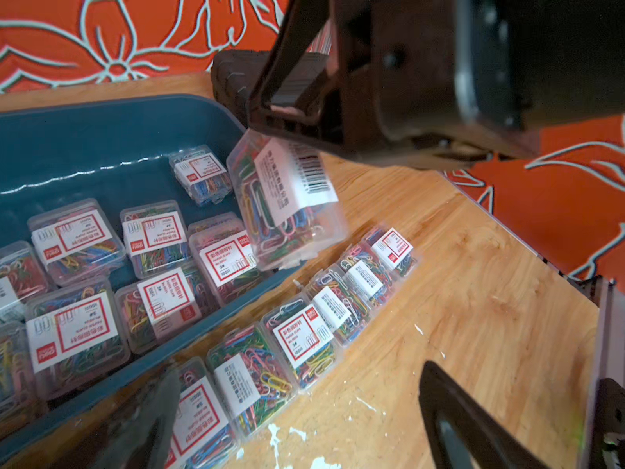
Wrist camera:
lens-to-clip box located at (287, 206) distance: 6 inches
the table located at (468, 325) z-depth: 13 inches
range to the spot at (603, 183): 17 inches
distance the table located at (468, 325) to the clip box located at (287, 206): 12 inches
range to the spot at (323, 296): 10 inches
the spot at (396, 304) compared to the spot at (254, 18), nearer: the spot at (396, 304)
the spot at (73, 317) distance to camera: 7 inches
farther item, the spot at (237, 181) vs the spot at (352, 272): the spot at (352, 272)
